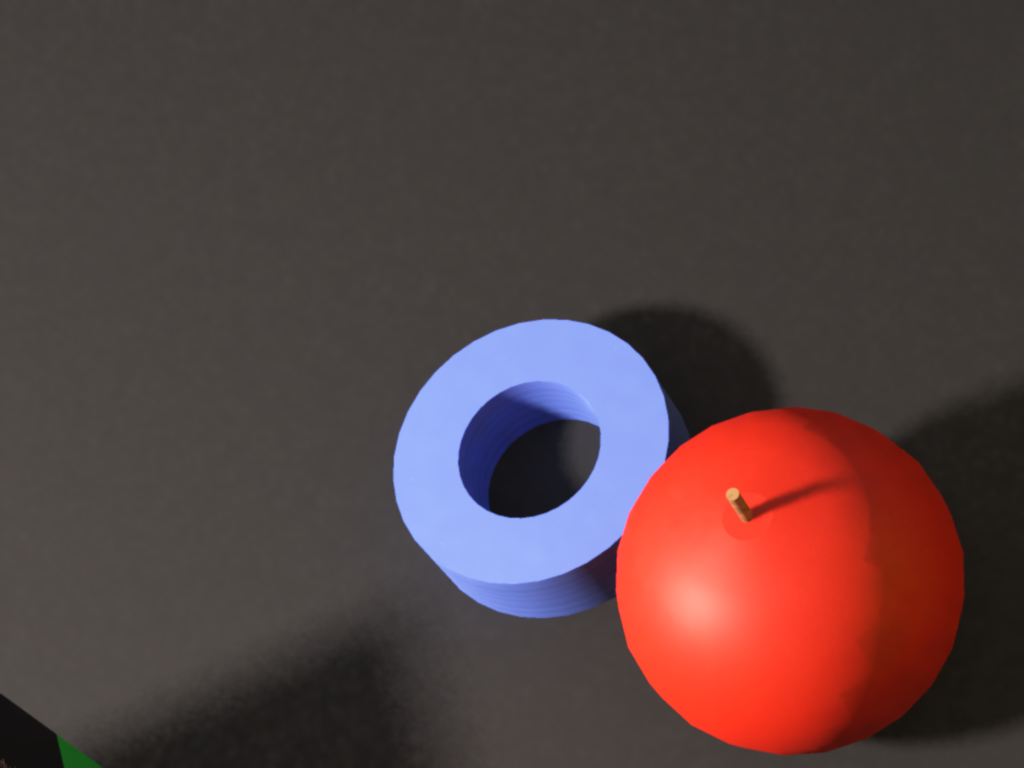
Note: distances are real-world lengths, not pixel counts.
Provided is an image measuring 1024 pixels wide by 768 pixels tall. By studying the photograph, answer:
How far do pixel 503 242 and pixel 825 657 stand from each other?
0.537ft

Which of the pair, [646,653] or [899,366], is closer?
[646,653]

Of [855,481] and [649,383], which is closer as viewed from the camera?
[855,481]

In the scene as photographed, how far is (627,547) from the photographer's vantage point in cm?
55.6

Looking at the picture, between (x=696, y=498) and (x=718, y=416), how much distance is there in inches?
3.10

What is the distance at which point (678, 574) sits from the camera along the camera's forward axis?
54.1 cm

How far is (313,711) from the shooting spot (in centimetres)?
62.2

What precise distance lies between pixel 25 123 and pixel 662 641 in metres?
0.261

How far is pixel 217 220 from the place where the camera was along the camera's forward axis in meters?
0.691

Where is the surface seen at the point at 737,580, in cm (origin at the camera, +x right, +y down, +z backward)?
(4.2, 3.6, -53.4)

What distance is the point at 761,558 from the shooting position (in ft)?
1.750

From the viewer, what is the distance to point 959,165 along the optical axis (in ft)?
2.062

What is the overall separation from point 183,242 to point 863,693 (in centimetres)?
22.9

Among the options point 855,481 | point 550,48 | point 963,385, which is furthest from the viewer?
point 550,48

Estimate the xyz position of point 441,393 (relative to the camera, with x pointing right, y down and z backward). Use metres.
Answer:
(-0.015, 0.002, -0.625)

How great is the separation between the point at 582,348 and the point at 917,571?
10.9 cm

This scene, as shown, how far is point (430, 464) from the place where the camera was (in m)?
0.617

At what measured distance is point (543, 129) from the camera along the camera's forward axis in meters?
0.671

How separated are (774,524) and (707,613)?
0.068 ft

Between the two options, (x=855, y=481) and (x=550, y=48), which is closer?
(x=855, y=481)

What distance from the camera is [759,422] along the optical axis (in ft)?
1.816

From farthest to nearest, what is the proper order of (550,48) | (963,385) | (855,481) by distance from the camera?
(550,48)
(963,385)
(855,481)

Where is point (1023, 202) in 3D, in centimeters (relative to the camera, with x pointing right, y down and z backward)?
(11.0, -3.9, -61.9)
